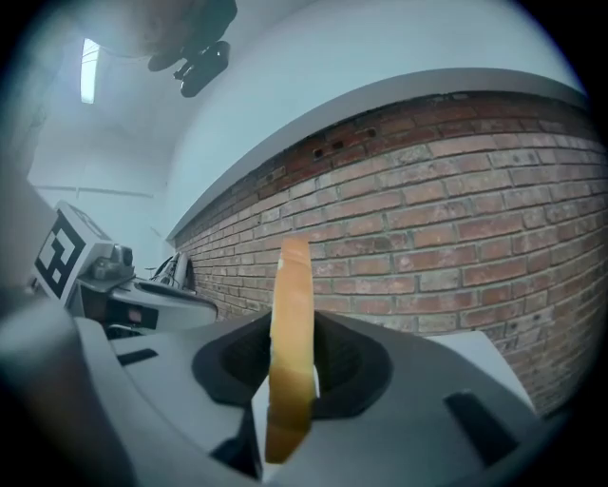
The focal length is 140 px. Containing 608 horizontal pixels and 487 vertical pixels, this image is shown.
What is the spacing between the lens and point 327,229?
0.453 meters

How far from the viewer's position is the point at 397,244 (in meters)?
0.341

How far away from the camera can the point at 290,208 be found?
53.3 cm

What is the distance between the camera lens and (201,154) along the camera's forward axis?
75.0 cm

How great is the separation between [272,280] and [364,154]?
22.38 inches

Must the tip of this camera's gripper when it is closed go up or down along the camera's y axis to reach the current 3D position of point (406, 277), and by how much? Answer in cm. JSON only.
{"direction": "down", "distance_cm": 3.7}

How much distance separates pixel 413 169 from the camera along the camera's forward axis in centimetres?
30.8

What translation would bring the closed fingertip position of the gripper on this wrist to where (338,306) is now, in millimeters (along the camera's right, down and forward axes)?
(126, 149, 321)

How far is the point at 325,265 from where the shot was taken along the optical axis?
45.6cm

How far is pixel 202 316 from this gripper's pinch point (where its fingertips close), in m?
0.088

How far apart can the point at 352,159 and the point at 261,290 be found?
62.8 cm

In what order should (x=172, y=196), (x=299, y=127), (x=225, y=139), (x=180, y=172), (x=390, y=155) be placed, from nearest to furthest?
1. (x=390, y=155)
2. (x=299, y=127)
3. (x=225, y=139)
4. (x=180, y=172)
5. (x=172, y=196)

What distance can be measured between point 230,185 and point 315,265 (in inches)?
23.73

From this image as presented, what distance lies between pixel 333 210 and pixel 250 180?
0.475 meters

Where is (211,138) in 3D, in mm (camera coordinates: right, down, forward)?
(-549, -641, 683)

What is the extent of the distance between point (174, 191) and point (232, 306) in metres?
1.413

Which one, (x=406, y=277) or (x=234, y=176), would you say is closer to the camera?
(x=406, y=277)

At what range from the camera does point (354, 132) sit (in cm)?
39.0

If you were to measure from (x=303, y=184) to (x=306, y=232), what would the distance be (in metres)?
0.179

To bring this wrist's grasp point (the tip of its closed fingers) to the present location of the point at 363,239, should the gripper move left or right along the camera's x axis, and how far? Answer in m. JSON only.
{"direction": "right", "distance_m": 0.185}

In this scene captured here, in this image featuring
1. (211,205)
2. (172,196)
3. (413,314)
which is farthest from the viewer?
(172,196)

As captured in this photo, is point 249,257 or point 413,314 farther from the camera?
point 249,257

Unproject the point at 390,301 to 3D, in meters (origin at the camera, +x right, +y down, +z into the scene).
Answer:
(0.248, 0.160, 0.344)

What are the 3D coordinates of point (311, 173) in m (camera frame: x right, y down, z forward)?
(0.036, -0.248, 0.483)

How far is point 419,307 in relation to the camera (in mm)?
300

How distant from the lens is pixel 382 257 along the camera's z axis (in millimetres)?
362

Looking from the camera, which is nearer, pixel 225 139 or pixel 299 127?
pixel 299 127
